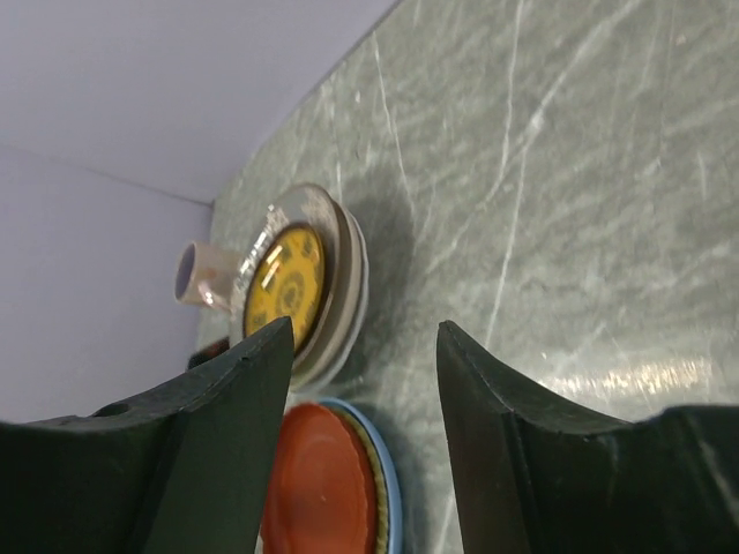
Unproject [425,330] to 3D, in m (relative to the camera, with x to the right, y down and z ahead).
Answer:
(0.041, 0.049, 0.398)

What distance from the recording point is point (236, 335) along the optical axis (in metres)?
0.509

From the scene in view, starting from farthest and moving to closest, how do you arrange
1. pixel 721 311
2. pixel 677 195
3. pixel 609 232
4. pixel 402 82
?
pixel 402 82, pixel 609 232, pixel 677 195, pixel 721 311

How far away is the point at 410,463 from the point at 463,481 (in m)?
0.298

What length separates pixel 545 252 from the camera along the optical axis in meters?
0.323

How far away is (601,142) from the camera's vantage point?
1.010 ft

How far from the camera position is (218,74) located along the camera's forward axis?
26.78 inches

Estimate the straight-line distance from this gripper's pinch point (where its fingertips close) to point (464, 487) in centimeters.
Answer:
6.2

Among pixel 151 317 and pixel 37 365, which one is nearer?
pixel 37 365

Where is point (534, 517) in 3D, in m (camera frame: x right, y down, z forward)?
(0.021, 0.033, 0.061)

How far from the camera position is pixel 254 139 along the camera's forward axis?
0.821 metres

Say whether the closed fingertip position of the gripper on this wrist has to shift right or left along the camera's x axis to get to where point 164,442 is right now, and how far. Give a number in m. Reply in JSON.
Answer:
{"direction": "left", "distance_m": 0.025}

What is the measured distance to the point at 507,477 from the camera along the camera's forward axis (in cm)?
6.6

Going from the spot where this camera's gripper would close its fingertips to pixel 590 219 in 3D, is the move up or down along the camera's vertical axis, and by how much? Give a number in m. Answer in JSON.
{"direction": "up", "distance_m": 0.055}

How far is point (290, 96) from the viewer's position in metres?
0.728

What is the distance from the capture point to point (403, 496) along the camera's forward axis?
1.232ft

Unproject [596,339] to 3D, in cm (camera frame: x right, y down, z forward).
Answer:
(13.6, 4.1, 28.1)

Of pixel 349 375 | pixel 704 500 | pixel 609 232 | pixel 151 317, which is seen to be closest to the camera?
pixel 704 500

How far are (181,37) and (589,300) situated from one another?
2.042 feet

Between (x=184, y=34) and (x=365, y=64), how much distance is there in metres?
0.254

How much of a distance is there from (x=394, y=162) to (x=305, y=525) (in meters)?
0.372

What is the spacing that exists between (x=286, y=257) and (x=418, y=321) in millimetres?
166

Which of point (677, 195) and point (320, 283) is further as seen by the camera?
point (320, 283)

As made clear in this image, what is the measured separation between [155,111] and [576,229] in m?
0.707

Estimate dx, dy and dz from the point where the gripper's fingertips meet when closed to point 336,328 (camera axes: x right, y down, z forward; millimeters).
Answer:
(-31, 28, 247)

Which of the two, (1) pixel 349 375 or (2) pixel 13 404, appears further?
(2) pixel 13 404

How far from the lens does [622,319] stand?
0.891ft
